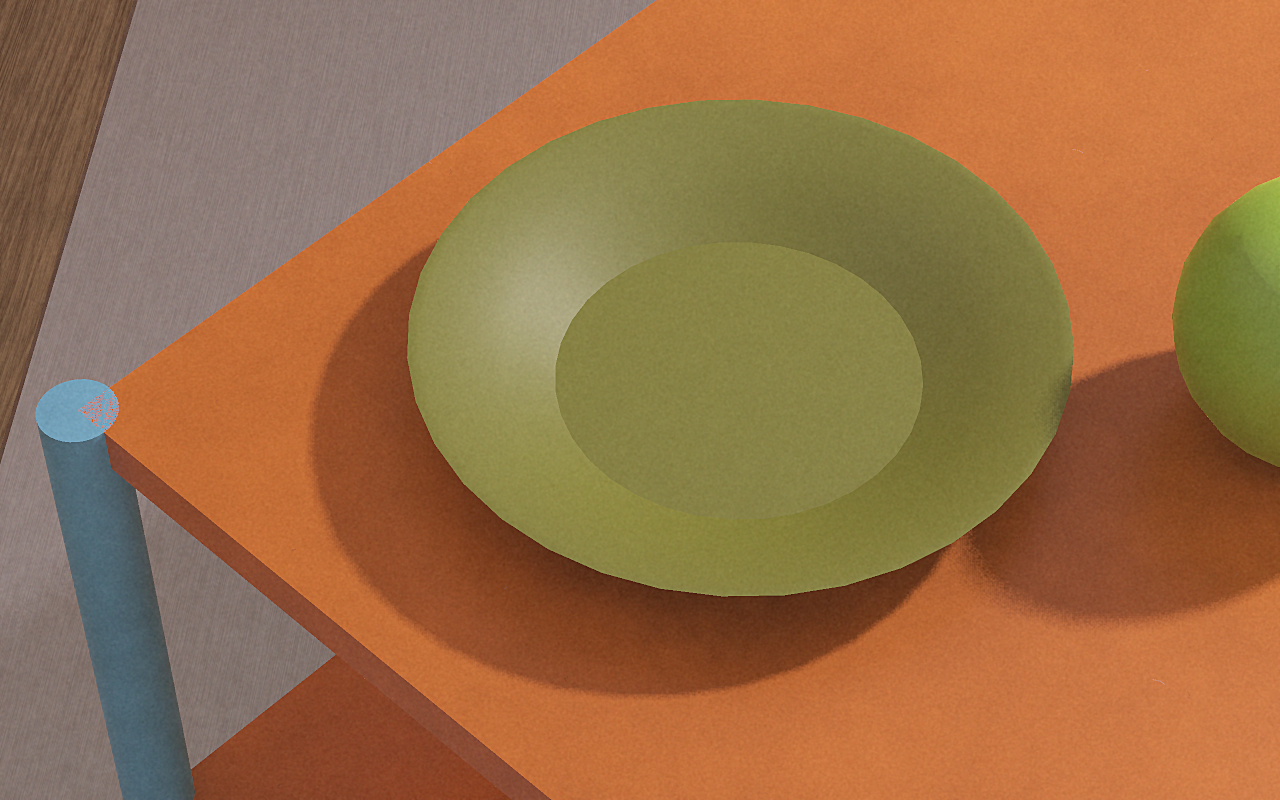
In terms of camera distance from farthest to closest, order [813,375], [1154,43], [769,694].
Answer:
1. [1154,43]
2. [813,375]
3. [769,694]

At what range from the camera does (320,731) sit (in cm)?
90.4

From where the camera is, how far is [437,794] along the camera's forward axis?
89.0 centimetres

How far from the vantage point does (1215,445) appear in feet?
2.481

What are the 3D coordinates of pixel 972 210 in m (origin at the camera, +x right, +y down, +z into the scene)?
(0.081, -0.046, 0.782)

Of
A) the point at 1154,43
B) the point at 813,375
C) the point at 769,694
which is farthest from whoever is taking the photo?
the point at 1154,43

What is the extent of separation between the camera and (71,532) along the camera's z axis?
78.8 cm

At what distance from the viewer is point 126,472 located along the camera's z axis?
76.5 cm

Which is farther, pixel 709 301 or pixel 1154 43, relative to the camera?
pixel 1154 43

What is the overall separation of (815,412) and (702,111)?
0.299ft

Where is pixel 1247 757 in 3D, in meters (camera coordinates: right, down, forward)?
(0.133, 0.078, 0.698)

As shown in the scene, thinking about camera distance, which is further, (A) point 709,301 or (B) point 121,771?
(B) point 121,771

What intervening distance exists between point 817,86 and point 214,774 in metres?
0.256

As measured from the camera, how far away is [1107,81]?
837mm

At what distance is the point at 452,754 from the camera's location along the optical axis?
89.8 cm

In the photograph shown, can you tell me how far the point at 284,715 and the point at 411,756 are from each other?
39 millimetres

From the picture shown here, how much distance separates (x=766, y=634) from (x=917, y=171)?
0.446ft

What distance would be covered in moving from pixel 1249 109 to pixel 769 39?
0.127m

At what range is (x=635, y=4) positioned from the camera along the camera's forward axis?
44.12 inches

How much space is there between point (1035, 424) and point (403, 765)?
24.4cm

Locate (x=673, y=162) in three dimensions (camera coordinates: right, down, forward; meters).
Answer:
(0.008, -0.059, 0.799)

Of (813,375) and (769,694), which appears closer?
(769,694)

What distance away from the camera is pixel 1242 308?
2.338ft
